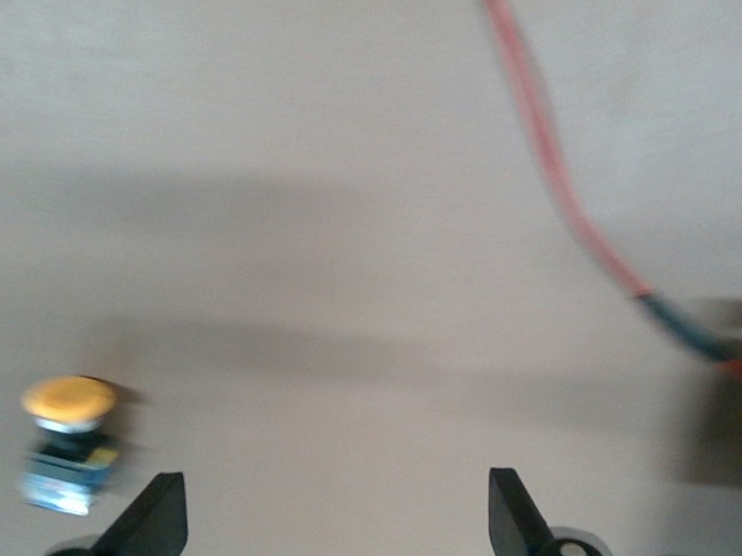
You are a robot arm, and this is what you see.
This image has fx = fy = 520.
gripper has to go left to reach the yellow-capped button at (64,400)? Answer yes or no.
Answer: Yes
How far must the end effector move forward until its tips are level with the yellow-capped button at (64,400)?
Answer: About 12.6 cm
